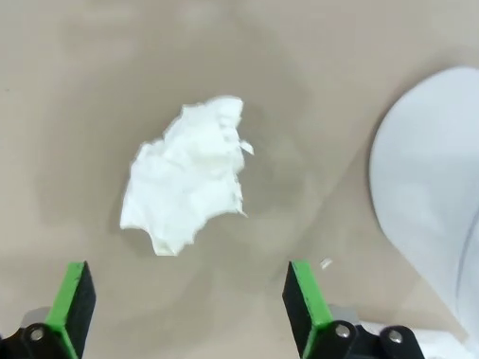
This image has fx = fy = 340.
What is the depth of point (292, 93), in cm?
17.7
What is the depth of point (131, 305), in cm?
22.2
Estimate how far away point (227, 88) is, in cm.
17.1
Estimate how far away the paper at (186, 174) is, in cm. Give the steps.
Real size ≈ 5.3 cm
Edge pixels: (132, 166), (239, 182)
Size in the image = √((239 - 132)² + (182 - 166)²) = 108 px
Distance from the camera = focal length · real size / size in the image = 340 · 5.3 / 108 = 16.7 cm
